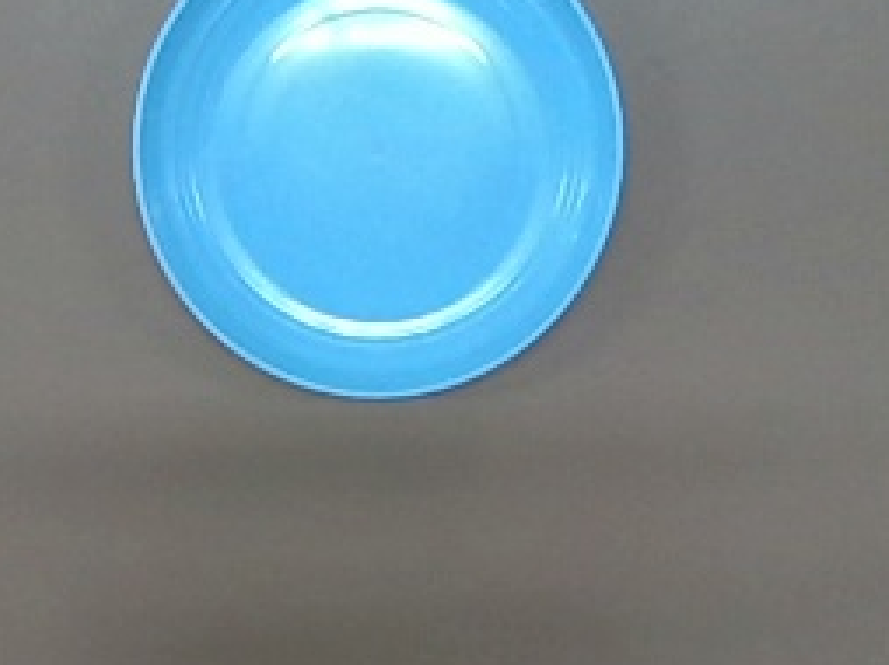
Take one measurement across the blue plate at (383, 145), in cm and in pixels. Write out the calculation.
Actual size ≈ 19.9 cm
Edge pixels: (131, 150), (624, 150)
Size in the image = 624 - 131 = 493 px
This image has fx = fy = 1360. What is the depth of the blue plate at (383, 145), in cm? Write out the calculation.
Distance from the camera = focal length * actual size / size in the image = 1360 * 19.9 / 493 = 54.9 cm
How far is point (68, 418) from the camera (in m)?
0.607
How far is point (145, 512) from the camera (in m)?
0.616
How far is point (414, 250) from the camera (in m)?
0.575
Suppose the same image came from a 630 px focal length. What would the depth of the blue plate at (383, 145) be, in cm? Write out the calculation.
Distance from the camera = focal length * actual size / size in the image = 630 * 19.9 / 493 = 25.4 cm
